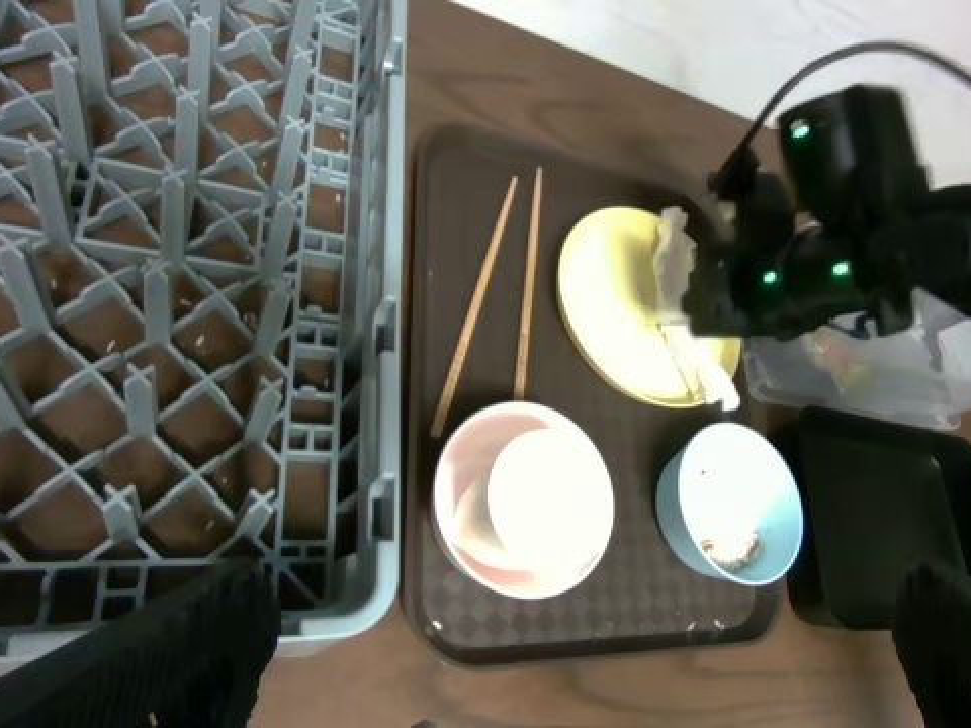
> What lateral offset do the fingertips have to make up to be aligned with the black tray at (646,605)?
4.9 cm to the right
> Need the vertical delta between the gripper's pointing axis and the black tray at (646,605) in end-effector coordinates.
28.6 cm down
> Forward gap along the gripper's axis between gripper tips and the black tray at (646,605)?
27.2 cm
